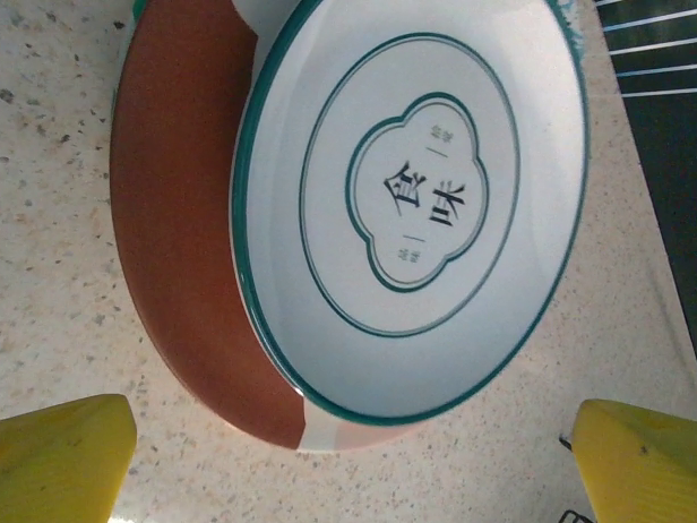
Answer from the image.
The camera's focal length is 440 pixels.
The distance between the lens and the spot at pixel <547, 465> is 40.3 cm.
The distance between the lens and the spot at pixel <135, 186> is 13.1 cm.
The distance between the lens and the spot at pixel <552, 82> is 21.4 cm.
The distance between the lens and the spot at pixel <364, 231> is 18.3 cm.
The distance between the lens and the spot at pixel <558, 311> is 34.3 cm.
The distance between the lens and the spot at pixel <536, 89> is 21.4 cm.
